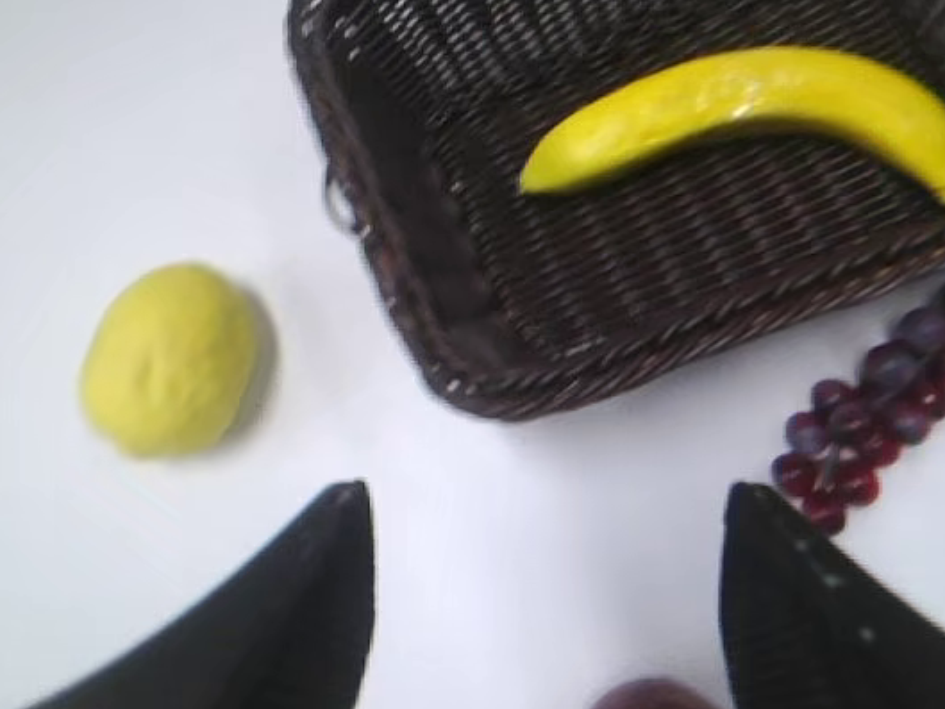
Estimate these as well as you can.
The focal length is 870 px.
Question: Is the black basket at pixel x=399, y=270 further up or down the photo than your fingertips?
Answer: In the photo, the black basket at pixel x=399, y=270 appears further up.

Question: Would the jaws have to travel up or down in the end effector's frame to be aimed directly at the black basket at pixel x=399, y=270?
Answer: Move down.

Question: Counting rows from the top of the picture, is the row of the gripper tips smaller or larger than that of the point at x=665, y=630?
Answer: The row number is smaller for the gripper tips.

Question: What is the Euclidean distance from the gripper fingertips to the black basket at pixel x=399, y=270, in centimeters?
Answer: I'd put it at 22.1 centimeters.

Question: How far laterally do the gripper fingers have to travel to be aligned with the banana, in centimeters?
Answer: Close to 9.2 centimeters to the right.

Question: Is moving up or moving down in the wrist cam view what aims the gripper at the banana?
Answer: The answer is up.

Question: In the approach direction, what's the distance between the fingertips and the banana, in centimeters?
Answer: The banana: 28.2 centimeters.

